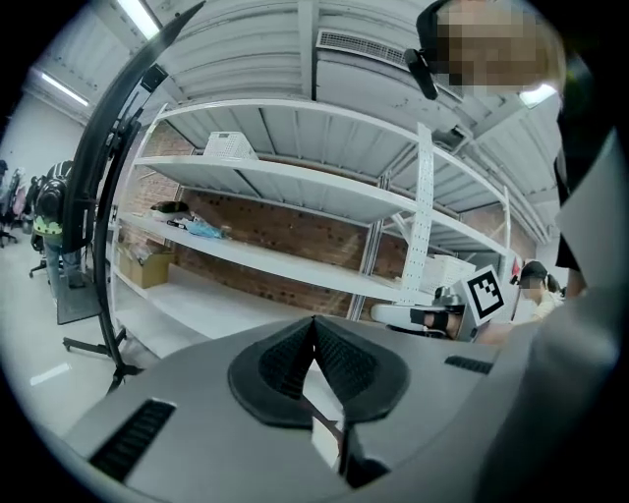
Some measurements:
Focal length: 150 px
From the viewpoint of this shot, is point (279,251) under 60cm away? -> No.
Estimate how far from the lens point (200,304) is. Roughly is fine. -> 77cm.
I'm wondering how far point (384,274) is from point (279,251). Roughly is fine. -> 98cm.
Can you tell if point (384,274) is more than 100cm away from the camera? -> Yes.
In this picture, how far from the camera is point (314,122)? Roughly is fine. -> 75cm.
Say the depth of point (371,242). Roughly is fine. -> 120cm.
